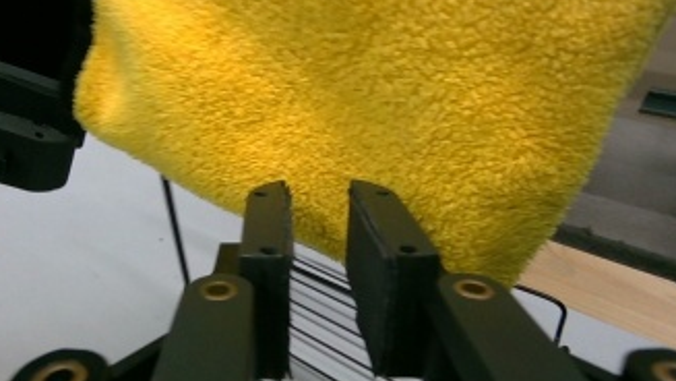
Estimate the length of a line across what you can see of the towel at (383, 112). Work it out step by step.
True size ≈ 15.5 cm
Opposite edges: (77, 112), (610, 112)
Size in pixels = 610 − 77 = 533 px
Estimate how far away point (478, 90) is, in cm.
10.9
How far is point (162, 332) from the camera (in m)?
0.33
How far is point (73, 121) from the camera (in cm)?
16.0
